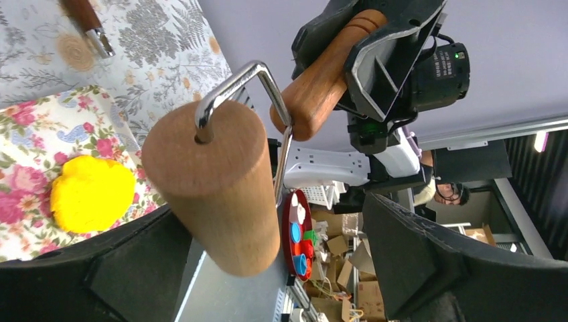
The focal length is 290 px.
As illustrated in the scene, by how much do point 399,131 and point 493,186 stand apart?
14.891 ft

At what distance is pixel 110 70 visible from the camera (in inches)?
15.81

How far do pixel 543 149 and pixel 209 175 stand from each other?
467.3cm

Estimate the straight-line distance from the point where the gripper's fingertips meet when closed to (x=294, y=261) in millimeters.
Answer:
768

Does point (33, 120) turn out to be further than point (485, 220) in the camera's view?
No

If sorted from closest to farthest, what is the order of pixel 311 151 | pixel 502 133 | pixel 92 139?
pixel 92 139 → pixel 311 151 → pixel 502 133

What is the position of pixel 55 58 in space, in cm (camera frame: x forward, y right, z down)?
(33.3, -26.9, -12.4)

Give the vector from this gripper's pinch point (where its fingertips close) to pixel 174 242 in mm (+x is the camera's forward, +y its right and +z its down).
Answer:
(-35, -42, 13)

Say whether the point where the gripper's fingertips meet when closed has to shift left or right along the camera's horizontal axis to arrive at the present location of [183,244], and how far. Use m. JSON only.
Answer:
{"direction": "left", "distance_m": 0.042}

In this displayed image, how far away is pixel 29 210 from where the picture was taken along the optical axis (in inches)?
11.12

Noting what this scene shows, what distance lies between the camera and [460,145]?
901 mm

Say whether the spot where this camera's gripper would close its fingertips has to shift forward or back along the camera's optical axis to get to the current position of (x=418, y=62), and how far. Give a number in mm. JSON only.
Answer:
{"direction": "forward", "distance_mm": 127}

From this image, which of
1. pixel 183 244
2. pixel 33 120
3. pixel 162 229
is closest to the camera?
pixel 162 229

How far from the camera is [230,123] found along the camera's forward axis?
0.290ft

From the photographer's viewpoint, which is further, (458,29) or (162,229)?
(458,29)

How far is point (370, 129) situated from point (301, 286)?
2.350ft

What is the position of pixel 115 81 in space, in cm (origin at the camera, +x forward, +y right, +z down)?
(40.6, -24.2, -11.7)

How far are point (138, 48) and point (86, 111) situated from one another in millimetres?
157

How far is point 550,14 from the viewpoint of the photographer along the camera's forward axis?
59.2cm

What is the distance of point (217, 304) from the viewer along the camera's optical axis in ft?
1.755

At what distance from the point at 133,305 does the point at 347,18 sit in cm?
19.9

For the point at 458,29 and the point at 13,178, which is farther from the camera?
the point at 458,29

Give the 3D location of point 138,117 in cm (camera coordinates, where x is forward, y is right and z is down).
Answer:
(43.5, -22.4, -7.1)

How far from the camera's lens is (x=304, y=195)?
3.450ft

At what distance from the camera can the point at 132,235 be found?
0.087 metres

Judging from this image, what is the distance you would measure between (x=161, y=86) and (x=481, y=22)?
67.6 centimetres

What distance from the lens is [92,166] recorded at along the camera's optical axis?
336mm
